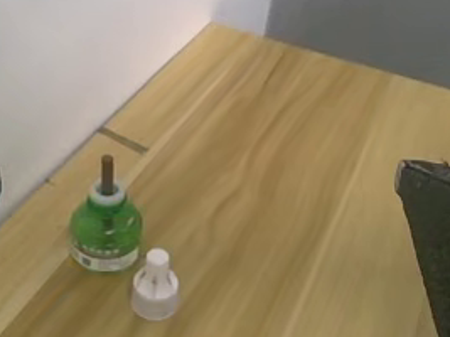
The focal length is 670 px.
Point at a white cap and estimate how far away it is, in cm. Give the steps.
Pixel: (155, 287)
Endpoints: (133, 284), (177, 284)
Apparent span = 177 - 133 = 44 px
Physical span ~ 2.5 cm
Distance = focal length * physical span / apparent span = 670 * 2.5 / 44 = 38.1 cm
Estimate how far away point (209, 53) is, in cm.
63.6
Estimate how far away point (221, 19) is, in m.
0.712
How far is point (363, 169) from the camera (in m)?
0.507
